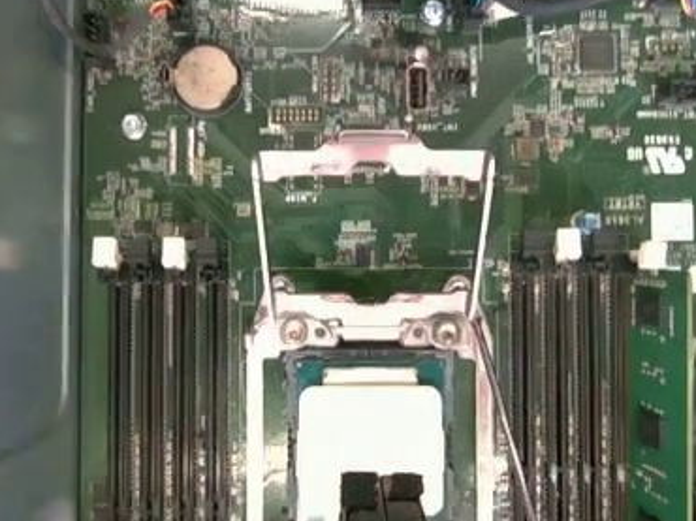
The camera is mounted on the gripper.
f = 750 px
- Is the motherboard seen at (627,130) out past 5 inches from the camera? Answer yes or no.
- Yes.
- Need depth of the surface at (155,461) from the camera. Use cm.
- About 23.4 centimetres.
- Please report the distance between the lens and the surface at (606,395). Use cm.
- Somewhere near 23.0 centimetres.
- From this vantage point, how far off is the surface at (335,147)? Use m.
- Somewhere near 0.231 metres.
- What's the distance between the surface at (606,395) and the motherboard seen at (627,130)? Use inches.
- About 3.2 inches.
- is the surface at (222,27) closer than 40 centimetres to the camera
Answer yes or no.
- Yes.
